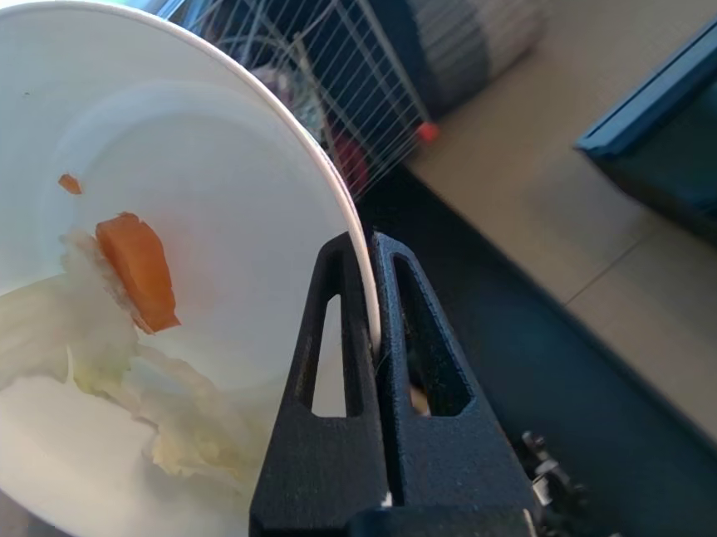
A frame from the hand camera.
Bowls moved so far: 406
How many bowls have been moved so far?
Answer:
406 bowls
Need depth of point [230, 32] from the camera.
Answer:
36.2 inches
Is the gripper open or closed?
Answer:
Closed on the bowl's rim
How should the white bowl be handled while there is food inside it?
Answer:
Grip the rim firmly and keep it level so the food doesn't spill out.
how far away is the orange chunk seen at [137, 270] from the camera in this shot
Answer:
5.9 inches
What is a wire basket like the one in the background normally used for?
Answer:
Holding or carrying items
